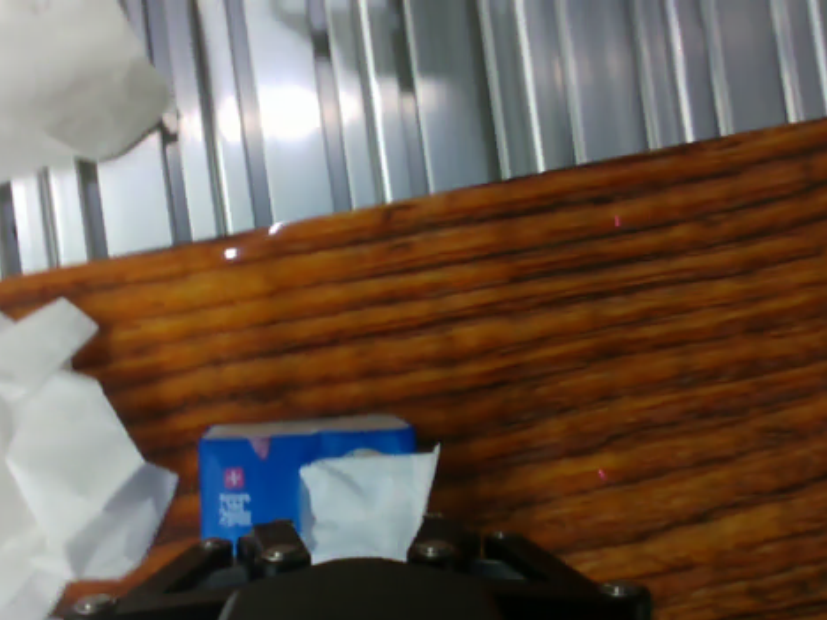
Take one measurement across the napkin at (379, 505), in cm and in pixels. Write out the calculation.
Actual span ≈ 5.1 cm
Opposite edges: (302, 507), (426, 504)
Span in pixels = √((426 − 302)² + (507 − 504)²) = 124 px
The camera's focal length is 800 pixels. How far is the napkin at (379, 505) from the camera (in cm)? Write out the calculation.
Depth = focal length × actual span / span in pixels = 800 × 5.1 / 124 = 32.9 cm
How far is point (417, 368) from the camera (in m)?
0.389
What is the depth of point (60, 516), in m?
0.337
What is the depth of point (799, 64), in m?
0.416
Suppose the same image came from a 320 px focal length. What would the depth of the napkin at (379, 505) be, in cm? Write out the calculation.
Depth = focal length × actual span / span in pixels = 320 × 5.1 / 124 = 13.2 cm
